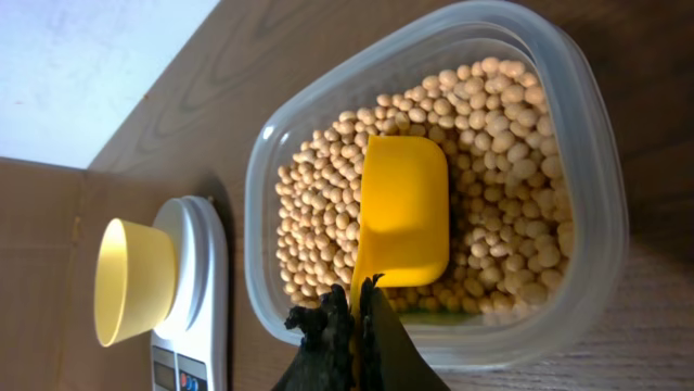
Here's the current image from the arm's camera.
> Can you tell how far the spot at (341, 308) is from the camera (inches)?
3.2 in.
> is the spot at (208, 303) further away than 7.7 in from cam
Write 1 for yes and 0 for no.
1
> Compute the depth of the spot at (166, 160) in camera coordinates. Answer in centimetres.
Close to 51.9 cm.
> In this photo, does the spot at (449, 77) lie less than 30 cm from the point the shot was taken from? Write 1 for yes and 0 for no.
1
